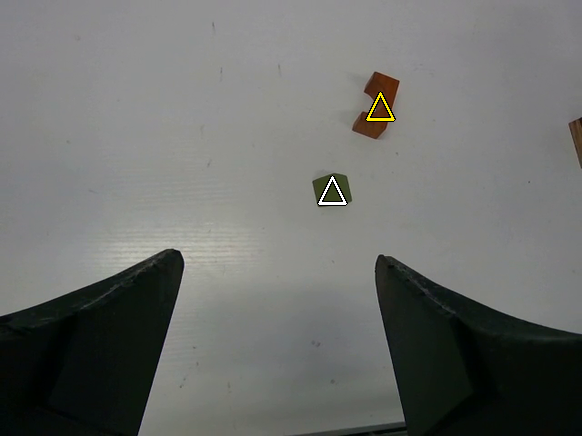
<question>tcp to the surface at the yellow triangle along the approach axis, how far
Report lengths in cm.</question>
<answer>26.0 centimetres.</answer>
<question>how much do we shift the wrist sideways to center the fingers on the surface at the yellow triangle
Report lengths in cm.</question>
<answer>10.1 centimetres to the right.</answer>
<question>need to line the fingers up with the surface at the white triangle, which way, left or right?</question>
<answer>Right.</answer>
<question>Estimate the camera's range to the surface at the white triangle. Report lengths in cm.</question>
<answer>36.6 centimetres.</answer>
